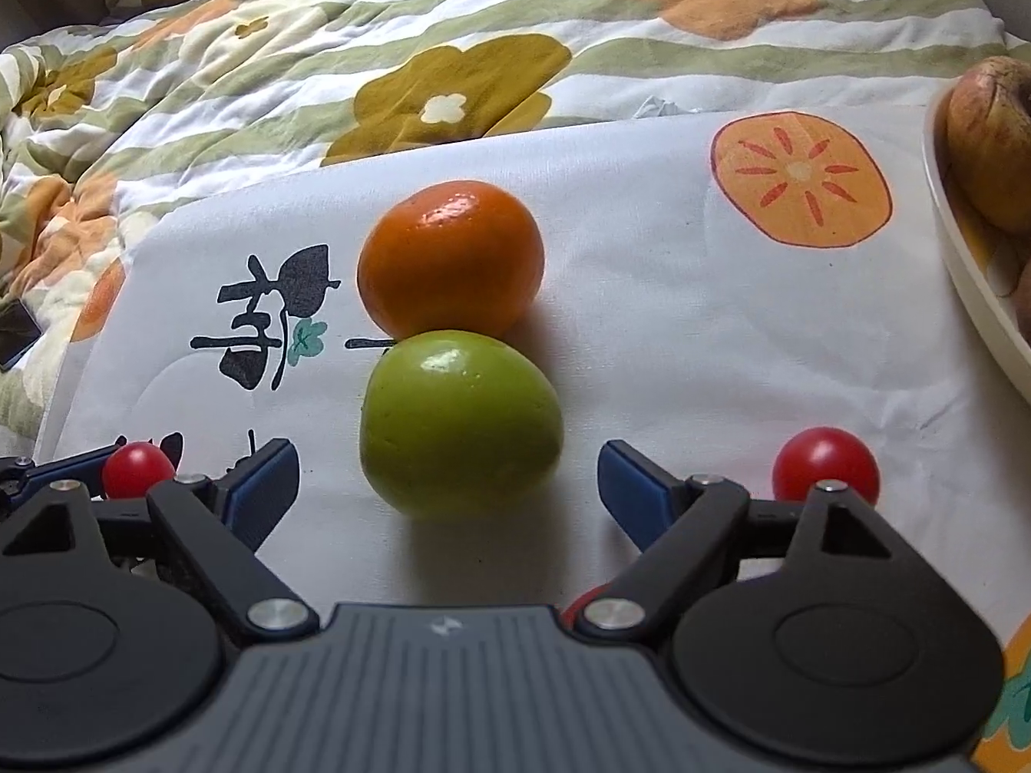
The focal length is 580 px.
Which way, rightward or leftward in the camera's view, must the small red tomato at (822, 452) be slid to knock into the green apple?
leftward

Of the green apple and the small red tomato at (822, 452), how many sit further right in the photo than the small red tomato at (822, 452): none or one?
none

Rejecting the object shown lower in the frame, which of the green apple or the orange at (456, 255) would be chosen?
the orange

